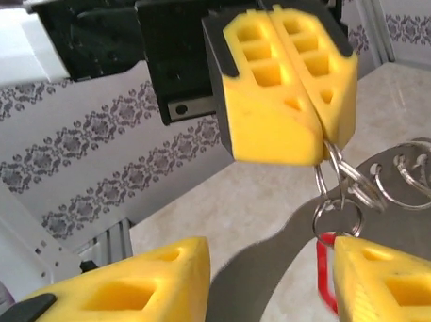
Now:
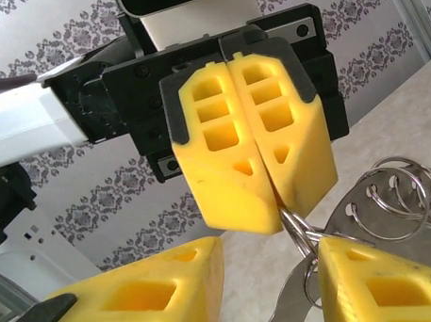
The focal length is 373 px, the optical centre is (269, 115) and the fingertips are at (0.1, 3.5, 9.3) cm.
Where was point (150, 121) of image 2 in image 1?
[172, 61]
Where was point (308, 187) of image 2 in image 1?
[343, 127]
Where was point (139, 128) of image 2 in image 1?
[159, 66]
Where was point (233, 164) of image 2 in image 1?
[284, 99]
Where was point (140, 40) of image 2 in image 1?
out of view
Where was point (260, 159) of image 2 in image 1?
[308, 98]
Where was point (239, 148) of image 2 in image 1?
[287, 87]
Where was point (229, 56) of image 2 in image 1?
[269, 6]
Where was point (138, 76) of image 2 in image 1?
[171, 14]
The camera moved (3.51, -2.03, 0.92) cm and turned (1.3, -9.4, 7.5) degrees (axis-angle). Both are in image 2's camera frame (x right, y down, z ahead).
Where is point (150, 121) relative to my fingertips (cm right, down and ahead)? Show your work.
Match in image 1: (172, 61)
Lens distortion: small
Corrected for the turn = (172, 61) rotated by (-1.3, 9.4, -7.5) degrees = (230, 80)
Disparity in x = 230 − 150 = 80 px
Pixels from centre = 230 − 269 = -39 px
Depth = (focal length × move right − pixels from centre × move ahead) ÷ disparity = (373 × 3.51 − (-39) × 0.92) ÷ 80 = (1309.23 − (-35.88)) ÷ 80 = 1345.11 ÷ 80 = 16.8 cm
Right of the camera = (x − centre x) × depth ÷ focal length = (150 − 269) × 16.8 ÷ 373 = -5.4 cm
Down from the camera = (y − centre y) × depth ÷ focal length = (121 − 115) × 16.8 ÷ 373 = 0.3 cm
Offset = (right, down, depth) − fingertips = (-5.4, 0.3, 16.8) − (0.1, 3.5, 9.3) = (-5.5, -3.2, 7.5) cm
Would closing now pinch that exact spot? no
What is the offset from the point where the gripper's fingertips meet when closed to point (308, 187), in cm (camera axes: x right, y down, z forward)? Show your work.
Match in image 1: (343, 127)
Lens distortion: small
Corrected for the turn = (343, 127) rotated by (-1.3, 9.4, -7.5) degrees = (411, 122)
Disparity in x = 411 − 308 = 103 px
Pixels from centre = 411 − 269 = 142 px
Depth = (focal length × move right − pixels from centre × move ahead) ÷ disparity = (373 × 3.51 − 142 × 0.92) ÷ 103 = (1309.23 − 130.64) ÷ 103 = 1178.59 ÷ 103 = 11.4 cm
Right of the camera = (x − centre x) × depth ÷ focal length = (308 − 269) × 11.4 ÷ 373 = 1.2 cm
Down from the camera = (y − centre y) × depth ÷ focal length = (187 − 115) × 11.4 ÷ 373 = 2.2 cm
Offset = (right, down, depth) − fingertips = (1.2, 2.2, 11.4) − (0.1, 3.5, 9.3) = (1.1, -1.3, 2.1) cm
Would closing now pinch that exact spot? no
